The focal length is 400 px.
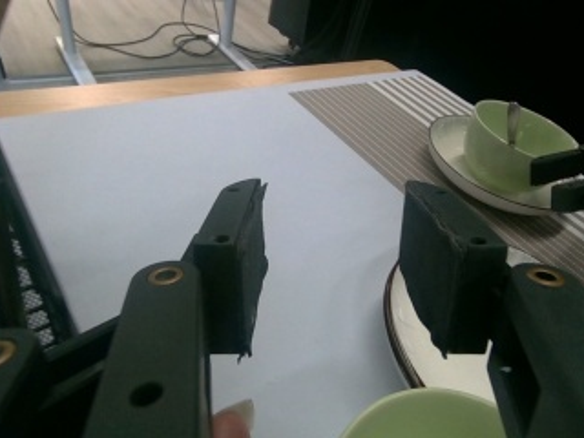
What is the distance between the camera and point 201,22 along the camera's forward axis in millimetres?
2310

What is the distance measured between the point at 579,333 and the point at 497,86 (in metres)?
1.51

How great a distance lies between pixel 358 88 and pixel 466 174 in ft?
0.71

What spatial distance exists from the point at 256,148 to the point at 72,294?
22.5cm

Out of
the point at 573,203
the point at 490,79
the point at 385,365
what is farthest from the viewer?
the point at 490,79

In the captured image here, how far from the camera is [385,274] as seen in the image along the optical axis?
32.3cm

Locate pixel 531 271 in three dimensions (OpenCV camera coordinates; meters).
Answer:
(0.046, 0.010, 0.073)

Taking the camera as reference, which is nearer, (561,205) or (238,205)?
(238,205)

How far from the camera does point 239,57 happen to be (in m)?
2.05

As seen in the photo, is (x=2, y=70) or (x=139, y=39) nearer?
(x=2, y=70)

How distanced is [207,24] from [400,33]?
123.2 cm

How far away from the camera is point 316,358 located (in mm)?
257

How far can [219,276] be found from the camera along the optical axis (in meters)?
0.08

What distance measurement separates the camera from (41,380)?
0.06 m

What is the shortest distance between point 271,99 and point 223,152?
0.14 m

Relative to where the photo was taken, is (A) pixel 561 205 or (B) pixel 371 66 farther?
(B) pixel 371 66

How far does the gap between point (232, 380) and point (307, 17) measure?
1.92 meters

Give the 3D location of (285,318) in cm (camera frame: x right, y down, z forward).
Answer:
(-0.4, 6.9, 27.4)

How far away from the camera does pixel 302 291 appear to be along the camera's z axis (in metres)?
0.29

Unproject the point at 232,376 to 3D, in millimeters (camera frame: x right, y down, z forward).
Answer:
(-35, 94, 237)

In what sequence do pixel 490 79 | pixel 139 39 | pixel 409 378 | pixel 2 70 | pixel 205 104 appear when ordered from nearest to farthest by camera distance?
1. pixel 409 378
2. pixel 205 104
3. pixel 490 79
4. pixel 2 70
5. pixel 139 39

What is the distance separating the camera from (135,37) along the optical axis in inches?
79.14

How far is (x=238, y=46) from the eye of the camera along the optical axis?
219.7 centimetres
